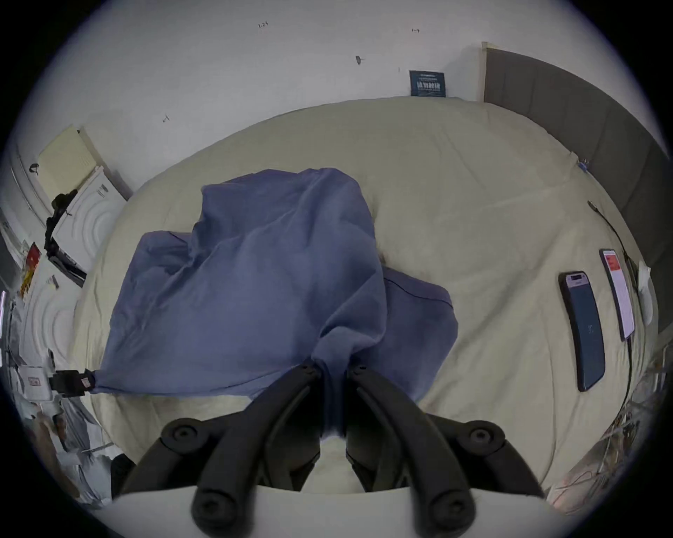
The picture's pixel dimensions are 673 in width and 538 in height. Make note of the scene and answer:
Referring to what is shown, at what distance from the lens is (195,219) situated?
1.011ft

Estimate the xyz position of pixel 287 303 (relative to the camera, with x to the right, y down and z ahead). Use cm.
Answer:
(-4.5, 3.1, 17.7)

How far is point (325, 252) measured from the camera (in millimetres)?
184

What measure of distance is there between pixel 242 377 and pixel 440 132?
526 mm

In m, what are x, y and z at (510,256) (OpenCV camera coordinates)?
(0.196, -0.014, 0.167)

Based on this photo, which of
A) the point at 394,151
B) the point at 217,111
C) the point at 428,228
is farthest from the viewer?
the point at 217,111

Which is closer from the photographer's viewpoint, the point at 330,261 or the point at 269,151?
the point at 330,261

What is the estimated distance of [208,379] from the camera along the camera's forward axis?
0.489ft

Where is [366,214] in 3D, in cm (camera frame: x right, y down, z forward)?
(3.1, -5.8, 20.3)

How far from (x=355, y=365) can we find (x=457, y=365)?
0.104m

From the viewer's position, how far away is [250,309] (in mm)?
180

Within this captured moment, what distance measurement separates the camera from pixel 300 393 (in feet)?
0.228

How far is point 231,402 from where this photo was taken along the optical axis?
145 millimetres

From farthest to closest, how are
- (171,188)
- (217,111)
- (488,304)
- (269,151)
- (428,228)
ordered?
(217,111) > (171,188) > (269,151) > (428,228) > (488,304)

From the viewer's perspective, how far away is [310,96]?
25.76 inches

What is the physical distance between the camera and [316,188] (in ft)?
0.725

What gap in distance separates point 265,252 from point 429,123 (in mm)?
473

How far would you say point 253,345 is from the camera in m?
0.162

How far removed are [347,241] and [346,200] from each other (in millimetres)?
56

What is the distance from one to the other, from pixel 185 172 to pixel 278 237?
2.196 feet

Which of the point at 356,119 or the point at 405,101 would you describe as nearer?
the point at 356,119

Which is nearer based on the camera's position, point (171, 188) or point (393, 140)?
point (393, 140)

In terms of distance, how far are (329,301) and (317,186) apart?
13.7 centimetres
